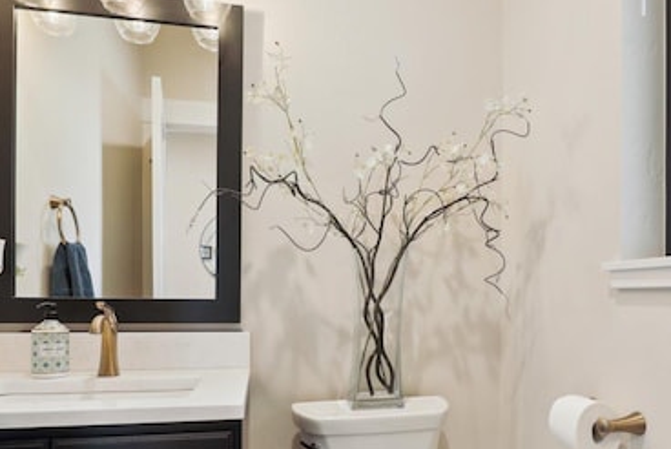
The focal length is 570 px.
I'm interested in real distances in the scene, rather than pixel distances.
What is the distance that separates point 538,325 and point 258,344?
84 centimetres

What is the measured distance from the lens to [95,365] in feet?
5.40

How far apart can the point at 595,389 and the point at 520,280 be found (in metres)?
0.49

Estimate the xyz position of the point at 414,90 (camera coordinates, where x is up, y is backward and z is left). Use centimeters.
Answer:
(43, -188, -26)

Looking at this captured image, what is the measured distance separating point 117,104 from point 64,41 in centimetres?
22

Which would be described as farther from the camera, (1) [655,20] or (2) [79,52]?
(2) [79,52]

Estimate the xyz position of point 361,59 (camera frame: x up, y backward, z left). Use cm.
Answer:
(52, -186, -9)

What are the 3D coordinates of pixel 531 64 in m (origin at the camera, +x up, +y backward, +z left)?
(0.47, -1.70, -0.59)

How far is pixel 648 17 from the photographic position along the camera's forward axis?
1.26 meters

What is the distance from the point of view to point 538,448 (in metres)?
1.53

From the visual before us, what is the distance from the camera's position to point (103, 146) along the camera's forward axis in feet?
5.78

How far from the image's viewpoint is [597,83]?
1.34 metres

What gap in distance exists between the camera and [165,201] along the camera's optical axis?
1747 mm

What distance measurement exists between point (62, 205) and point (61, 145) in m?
0.17

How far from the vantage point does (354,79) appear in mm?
1856

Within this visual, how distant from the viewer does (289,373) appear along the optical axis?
5.69 ft

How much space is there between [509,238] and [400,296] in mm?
403

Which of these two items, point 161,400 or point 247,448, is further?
point 247,448

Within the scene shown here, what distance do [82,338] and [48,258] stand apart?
255 millimetres

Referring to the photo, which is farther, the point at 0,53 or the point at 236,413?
the point at 0,53

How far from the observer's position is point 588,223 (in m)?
1.35
